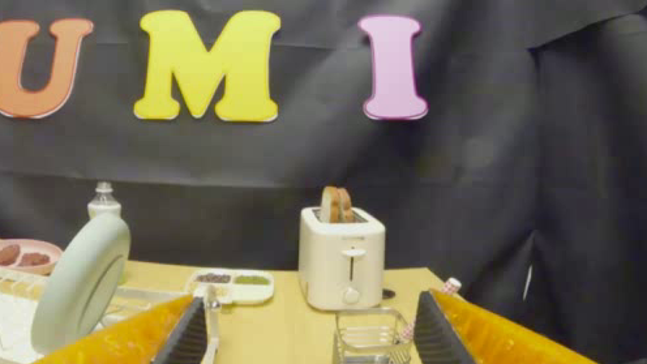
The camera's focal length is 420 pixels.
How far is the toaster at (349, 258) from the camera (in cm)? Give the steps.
Real size ≈ 13.4 cm
Edge pixels: (299, 258), (384, 258)
Size in pixels = 384 − 299 = 85 px
Depth = focal length × real size / size in pixels = 420 × 13.4 / 85 = 66.2 cm
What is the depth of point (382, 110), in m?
1.010
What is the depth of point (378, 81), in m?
1.012
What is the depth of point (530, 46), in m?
1.041
